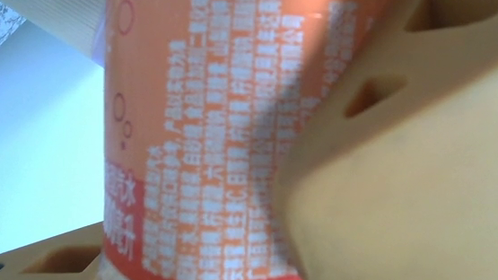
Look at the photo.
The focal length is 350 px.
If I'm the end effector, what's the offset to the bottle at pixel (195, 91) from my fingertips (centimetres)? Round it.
1 to the left; 5 up; 2 back
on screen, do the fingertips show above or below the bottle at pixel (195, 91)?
below
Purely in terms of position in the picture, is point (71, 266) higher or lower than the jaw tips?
lower
